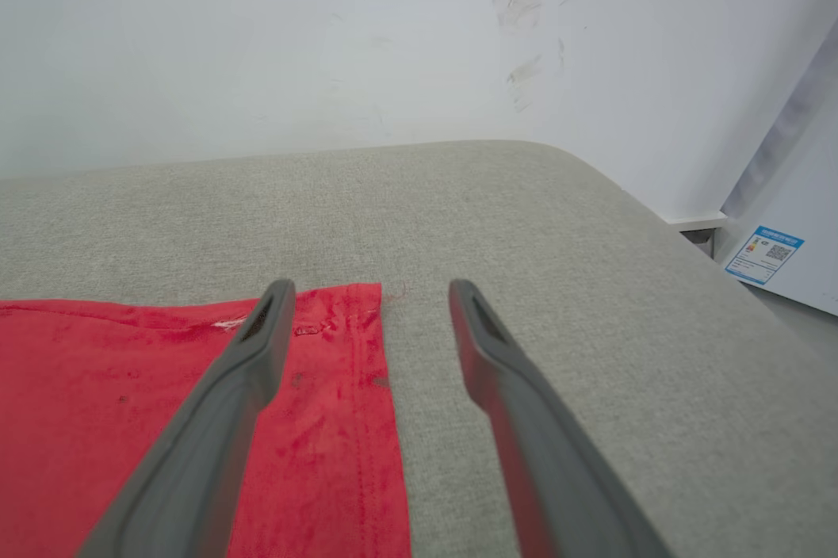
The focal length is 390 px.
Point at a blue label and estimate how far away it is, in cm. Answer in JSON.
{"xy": [764, 255], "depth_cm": 67.8}
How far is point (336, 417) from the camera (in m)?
0.17
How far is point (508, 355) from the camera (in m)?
0.08
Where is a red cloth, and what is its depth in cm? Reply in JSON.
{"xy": [59, 400], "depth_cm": 17.1}
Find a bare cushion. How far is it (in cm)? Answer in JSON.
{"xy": [575, 224], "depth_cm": 28.5}
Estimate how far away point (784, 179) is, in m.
0.62
